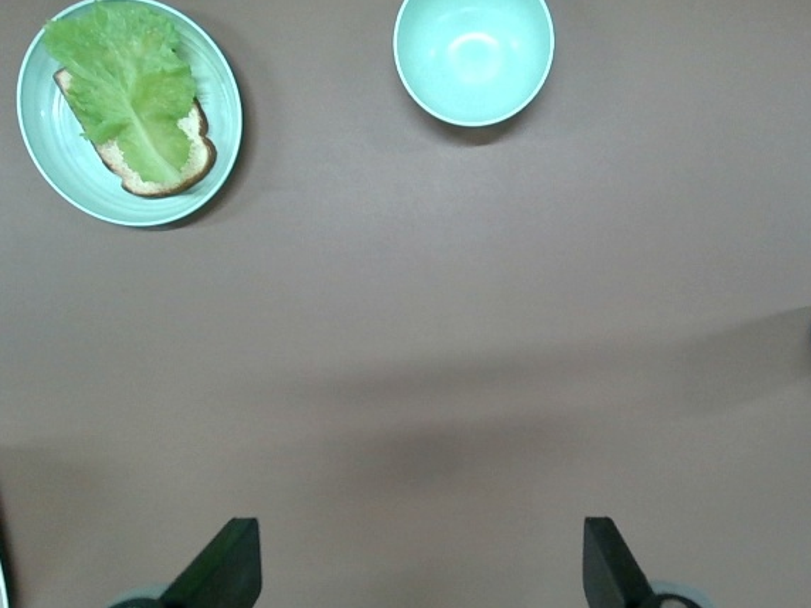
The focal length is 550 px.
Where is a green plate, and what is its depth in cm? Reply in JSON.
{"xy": [64, 156], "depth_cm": 50.2}
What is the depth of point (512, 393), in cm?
55.3
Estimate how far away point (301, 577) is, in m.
0.582
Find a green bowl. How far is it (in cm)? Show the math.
Location: (474, 36)
Endpoints: (394, 51), (553, 51)
Apparent size = 553 − 394 = 159 px
Actual size ≈ 13.4 cm
Depth = focal length × actual size ÷ apparent size = 550 × 13.4 ÷ 159 = 46.4 cm
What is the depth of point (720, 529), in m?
0.578
